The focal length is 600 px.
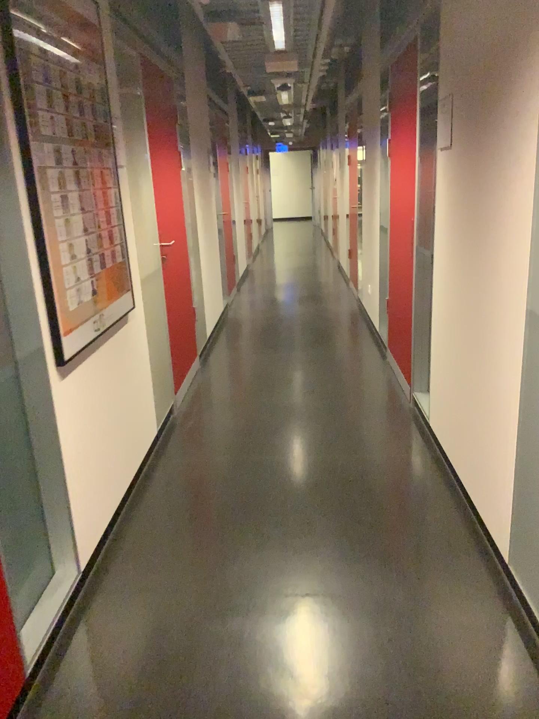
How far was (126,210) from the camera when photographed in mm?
2969

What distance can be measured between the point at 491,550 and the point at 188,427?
191 cm

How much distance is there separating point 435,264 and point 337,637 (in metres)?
1.82

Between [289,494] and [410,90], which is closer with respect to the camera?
[289,494]

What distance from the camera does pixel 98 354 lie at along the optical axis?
7.70 feet

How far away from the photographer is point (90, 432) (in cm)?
227

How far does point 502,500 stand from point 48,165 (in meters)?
1.86

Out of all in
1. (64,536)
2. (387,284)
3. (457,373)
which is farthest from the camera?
(387,284)

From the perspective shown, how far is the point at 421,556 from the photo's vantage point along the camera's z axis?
226 cm

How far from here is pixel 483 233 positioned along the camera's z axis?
7.10ft

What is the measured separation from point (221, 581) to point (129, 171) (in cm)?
208

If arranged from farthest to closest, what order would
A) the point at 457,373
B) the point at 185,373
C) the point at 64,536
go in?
the point at 185,373, the point at 457,373, the point at 64,536

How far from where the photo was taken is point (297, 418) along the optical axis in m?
3.60

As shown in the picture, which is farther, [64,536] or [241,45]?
[241,45]

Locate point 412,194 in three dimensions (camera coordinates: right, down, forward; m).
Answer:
(0.86, -0.94, 3.55)

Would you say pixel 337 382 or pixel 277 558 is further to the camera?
pixel 337 382

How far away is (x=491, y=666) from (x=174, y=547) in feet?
4.00

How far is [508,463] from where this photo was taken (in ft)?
6.33

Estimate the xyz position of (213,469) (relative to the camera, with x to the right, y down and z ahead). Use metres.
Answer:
(-0.28, 0.59, 3.02)

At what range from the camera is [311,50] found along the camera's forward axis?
171 inches

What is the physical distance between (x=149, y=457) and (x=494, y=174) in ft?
7.08

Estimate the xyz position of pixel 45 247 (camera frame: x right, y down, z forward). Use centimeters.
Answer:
(-70, -33, 189)

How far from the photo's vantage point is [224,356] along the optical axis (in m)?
4.84
